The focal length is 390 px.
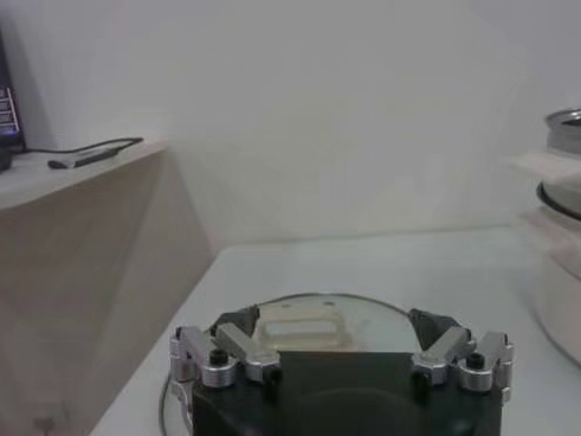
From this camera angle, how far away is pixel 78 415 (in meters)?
0.96

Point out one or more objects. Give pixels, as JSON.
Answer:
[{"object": "cover", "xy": [303, 314]}]

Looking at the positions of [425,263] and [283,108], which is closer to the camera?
[425,263]

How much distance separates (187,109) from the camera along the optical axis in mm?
673

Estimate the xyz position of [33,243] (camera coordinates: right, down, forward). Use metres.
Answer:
(-0.504, 0.050, 0.803)

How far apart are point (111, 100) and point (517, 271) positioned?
0.70 metres

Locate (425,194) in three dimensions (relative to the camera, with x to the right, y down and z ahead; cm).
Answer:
(23.7, -4.0, 66.5)

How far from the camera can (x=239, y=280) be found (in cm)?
59.4

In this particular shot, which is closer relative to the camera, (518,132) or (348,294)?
(348,294)

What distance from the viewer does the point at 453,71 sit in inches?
23.34

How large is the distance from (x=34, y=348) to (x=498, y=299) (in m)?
0.95

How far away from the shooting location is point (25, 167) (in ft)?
1.73

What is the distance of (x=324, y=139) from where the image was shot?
657mm

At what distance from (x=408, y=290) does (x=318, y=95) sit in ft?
1.12

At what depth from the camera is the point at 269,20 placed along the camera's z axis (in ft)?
1.99

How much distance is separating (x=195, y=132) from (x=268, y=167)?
0.14 meters

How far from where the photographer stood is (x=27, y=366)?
0.92 metres

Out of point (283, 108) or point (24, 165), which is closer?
point (24, 165)
